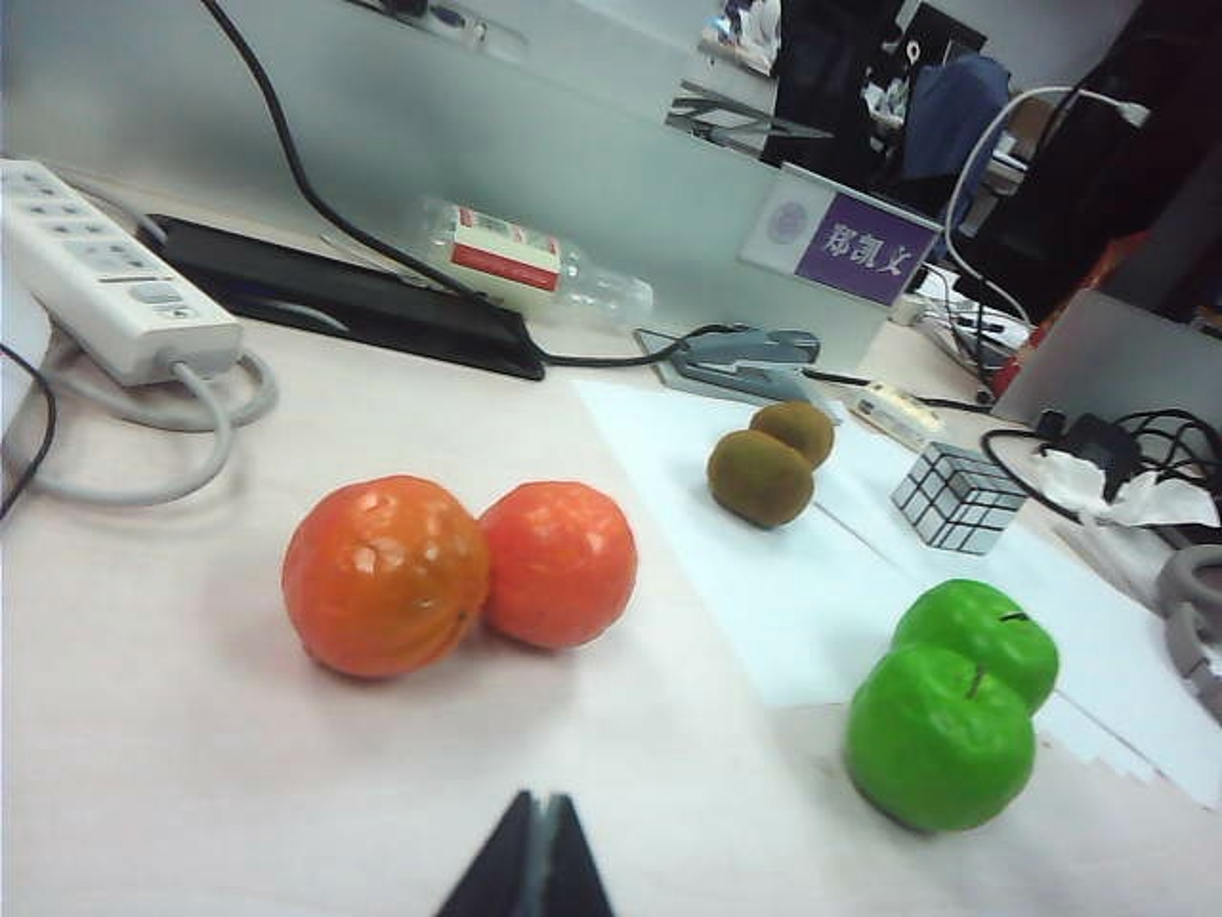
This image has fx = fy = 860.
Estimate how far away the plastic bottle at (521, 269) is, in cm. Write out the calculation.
Physical span: about 20.1 cm
Endpoints: (414, 229), (646, 316)
Span in pixels = sqrt((646 - 414)^2 + (316 - 229)^2) = 248 px
Distance from the camera = focal length * physical span / span in pixels = 860 * 20.1 / 248 = 69.7 cm
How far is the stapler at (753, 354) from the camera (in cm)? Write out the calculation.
Physical span: about 6.1 cm
Endpoints: (744, 400), (759, 329)
Span in pixels = sqrt((759 - 744)^2 + (400 - 329)^2) = 73 px
Distance from the camera = focal length * physical span / span in pixels = 860 * 6.1 / 73 = 71.9 cm
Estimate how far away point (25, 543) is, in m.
0.33
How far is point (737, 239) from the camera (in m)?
0.75
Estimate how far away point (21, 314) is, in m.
0.38
